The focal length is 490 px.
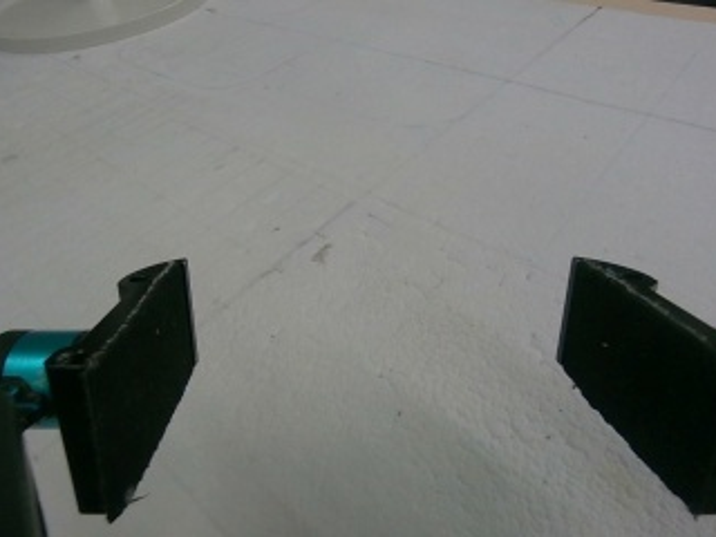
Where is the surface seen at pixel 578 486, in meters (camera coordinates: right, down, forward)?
(0.053, 0.052, 0.120)

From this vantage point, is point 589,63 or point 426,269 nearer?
point 426,269

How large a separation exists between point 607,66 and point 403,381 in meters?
0.233

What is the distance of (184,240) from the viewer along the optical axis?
0.195m

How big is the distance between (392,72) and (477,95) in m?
0.057

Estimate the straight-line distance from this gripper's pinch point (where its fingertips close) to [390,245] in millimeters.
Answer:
75

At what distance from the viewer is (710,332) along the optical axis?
0.073 m

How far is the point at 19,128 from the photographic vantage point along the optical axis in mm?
280

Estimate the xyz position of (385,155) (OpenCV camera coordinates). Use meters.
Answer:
(0.013, -0.053, 0.228)

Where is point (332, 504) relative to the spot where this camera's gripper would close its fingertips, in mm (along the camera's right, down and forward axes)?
(-8, 52, 7)

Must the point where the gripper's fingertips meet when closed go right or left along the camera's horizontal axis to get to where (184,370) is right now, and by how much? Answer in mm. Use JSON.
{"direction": "left", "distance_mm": 35}

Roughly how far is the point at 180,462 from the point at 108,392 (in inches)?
2.95

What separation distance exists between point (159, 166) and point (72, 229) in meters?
0.053

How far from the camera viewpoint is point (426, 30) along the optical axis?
33.6cm

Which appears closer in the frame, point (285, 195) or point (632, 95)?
point (285, 195)

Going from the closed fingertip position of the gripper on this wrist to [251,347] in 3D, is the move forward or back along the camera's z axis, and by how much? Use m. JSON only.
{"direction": "forward", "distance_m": 0.042}

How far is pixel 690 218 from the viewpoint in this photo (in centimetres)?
18.5

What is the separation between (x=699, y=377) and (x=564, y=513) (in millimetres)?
62

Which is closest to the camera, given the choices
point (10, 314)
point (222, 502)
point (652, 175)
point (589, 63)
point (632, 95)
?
point (222, 502)

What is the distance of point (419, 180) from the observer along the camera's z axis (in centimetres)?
21.3

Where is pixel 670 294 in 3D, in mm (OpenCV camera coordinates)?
(99, 8, 160)

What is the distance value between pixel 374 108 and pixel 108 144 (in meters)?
0.146

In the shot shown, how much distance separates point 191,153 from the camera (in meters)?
0.244

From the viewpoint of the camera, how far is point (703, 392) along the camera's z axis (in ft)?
0.229

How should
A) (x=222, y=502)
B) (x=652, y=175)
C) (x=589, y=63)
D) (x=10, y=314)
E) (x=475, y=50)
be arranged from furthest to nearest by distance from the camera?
(x=475, y=50) > (x=589, y=63) > (x=652, y=175) > (x=10, y=314) > (x=222, y=502)

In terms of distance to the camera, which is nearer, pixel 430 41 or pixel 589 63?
pixel 589 63

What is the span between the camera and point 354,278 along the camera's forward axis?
174 mm
